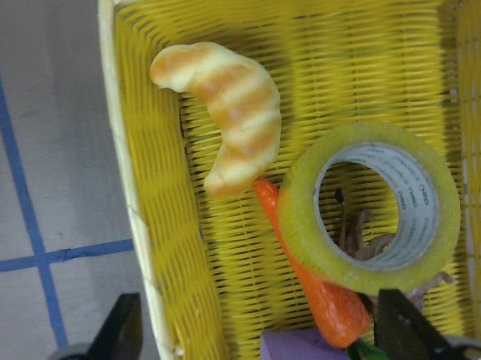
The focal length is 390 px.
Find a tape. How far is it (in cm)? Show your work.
Pixel: (419, 178)
Edge pixels: (340, 284), (402, 129)
Size in the image = sqrt((402 - 340)**2 + (284 - 129)**2) = 167 px
Real size ~ 10.9 cm
Depth = focal length * real size / size in the image = 390 * 10.9 / 167 = 25.5 cm
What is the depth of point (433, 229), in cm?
24.7
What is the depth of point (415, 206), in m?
0.271
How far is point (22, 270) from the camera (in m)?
0.322
